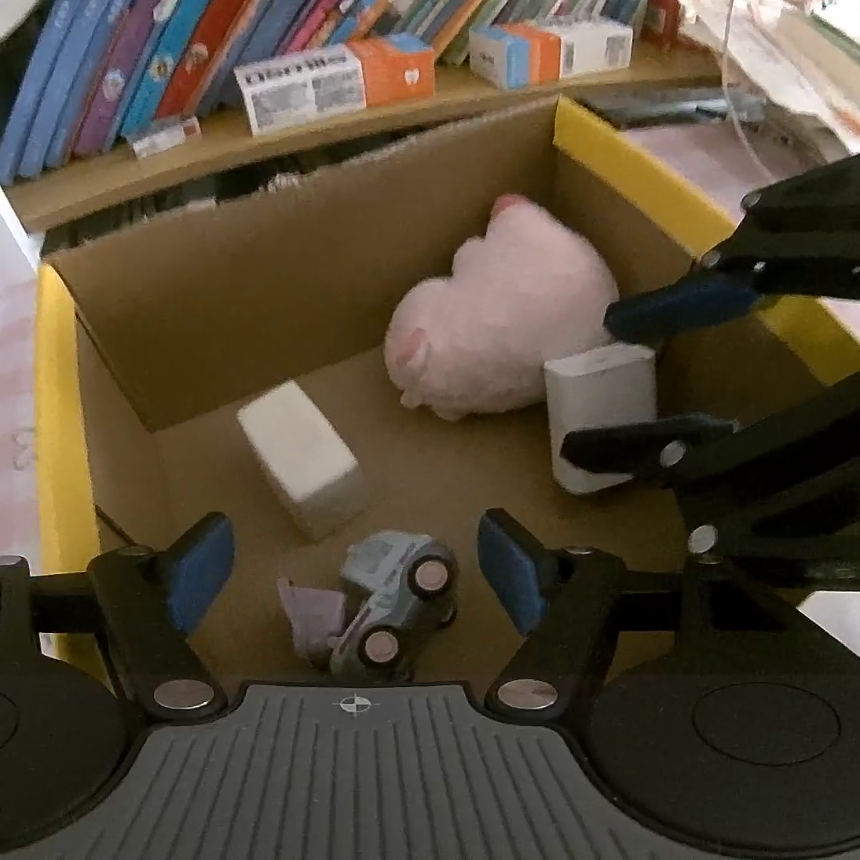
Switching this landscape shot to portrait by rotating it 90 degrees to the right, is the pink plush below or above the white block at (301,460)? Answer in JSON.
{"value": "below"}

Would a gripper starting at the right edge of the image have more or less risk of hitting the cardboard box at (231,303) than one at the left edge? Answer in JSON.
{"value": "less"}

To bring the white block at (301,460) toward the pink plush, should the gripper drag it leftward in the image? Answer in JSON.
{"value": "no"}

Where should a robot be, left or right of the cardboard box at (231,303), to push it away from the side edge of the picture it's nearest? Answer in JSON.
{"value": "left"}

